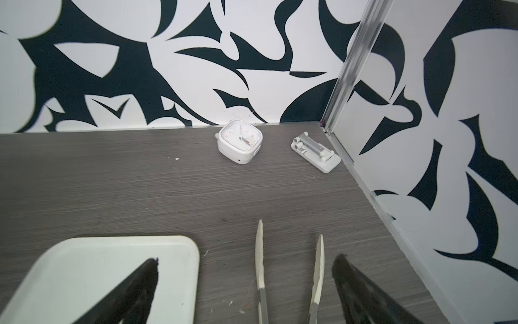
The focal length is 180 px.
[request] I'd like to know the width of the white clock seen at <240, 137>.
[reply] Width-wise, the white clock seen at <240, 137> comes in at 9.5 cm.
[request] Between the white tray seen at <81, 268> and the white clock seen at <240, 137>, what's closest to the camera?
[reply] Between the white clock seen at <240, 137> and the white tray seen at <81, 268>, the nearer to the camera turns out to be the white tray.
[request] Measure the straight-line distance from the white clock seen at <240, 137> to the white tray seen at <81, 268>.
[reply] Straight-line distance, the white clock seen at <240, 137> to the white tray seen at <81, 268>: 32.8 cm.
